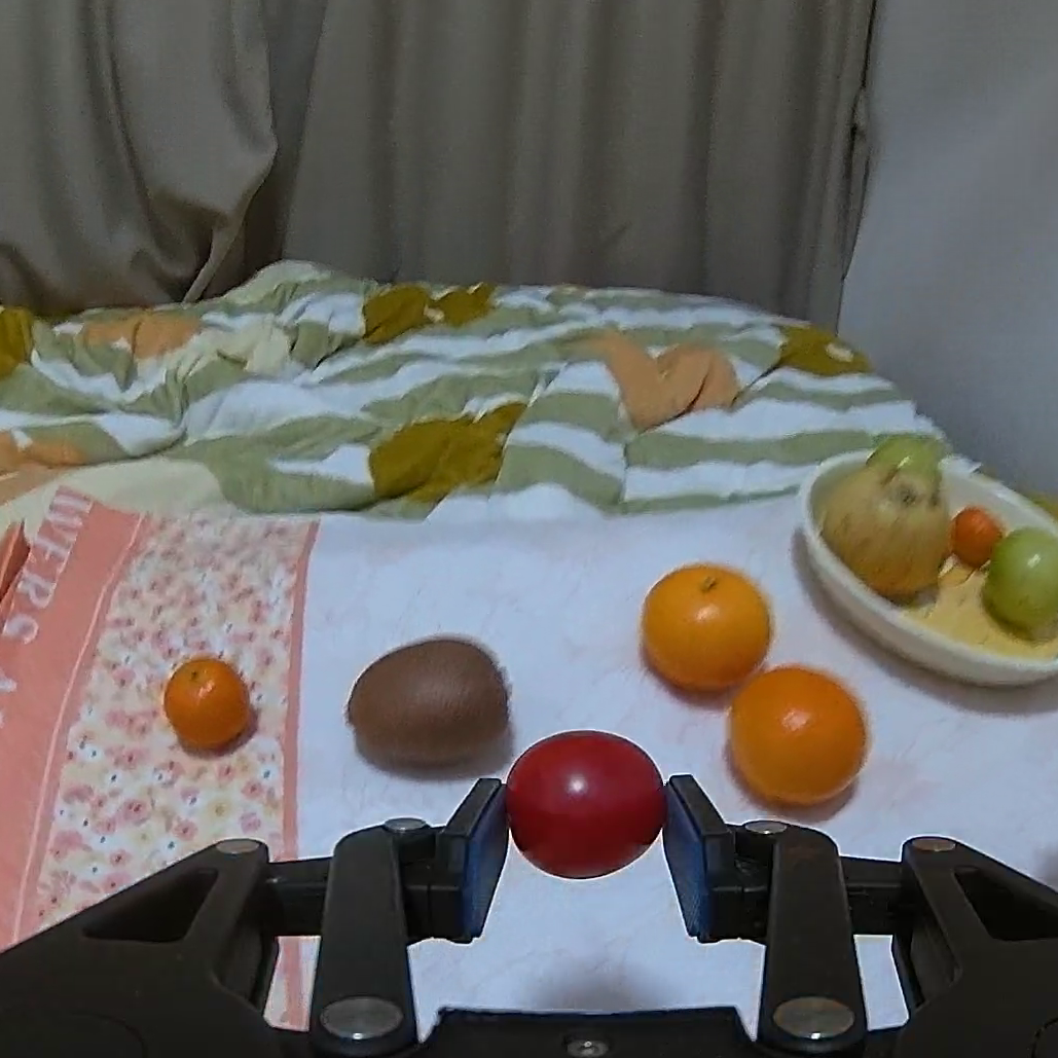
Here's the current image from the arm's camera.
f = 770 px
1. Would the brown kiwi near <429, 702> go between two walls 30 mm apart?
No
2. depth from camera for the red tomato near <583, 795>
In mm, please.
141 mm
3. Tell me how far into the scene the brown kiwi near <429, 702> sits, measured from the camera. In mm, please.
281 mm
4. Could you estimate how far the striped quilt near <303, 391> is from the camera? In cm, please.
83.6 cm
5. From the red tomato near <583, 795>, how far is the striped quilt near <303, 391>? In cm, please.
83.2 cm
